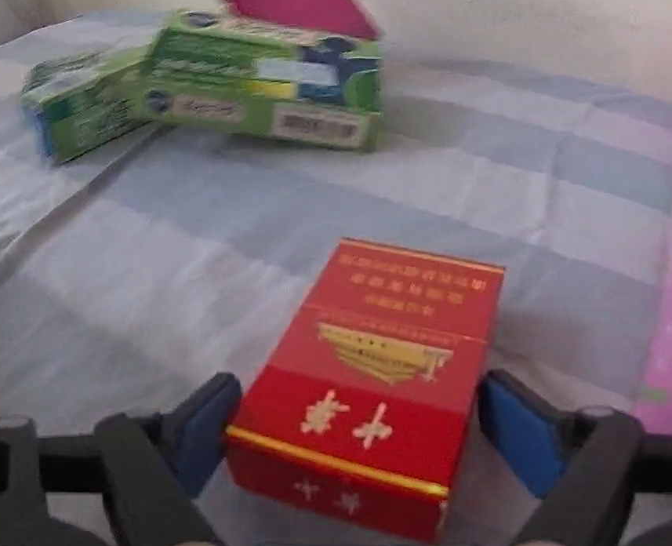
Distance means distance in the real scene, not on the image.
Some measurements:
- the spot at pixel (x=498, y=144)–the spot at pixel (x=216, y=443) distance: 236 mm
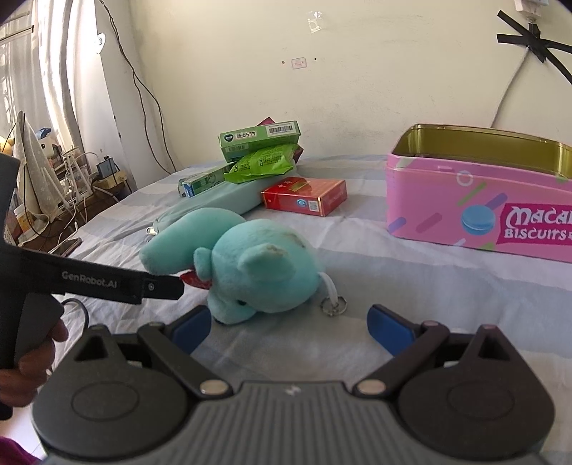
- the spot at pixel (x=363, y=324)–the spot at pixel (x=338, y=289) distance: 42 mm
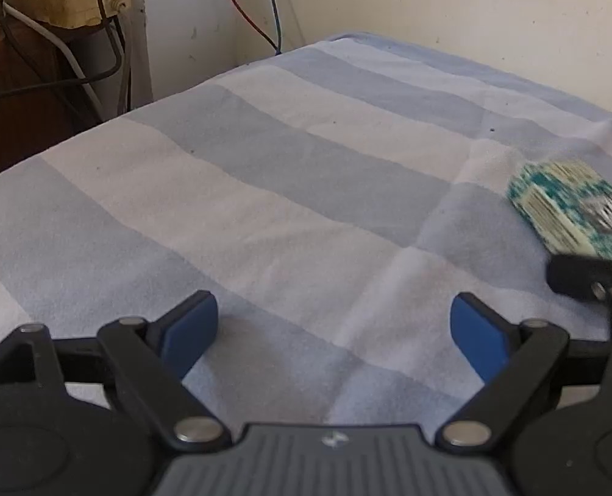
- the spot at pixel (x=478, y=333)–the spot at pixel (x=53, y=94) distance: 468 mm
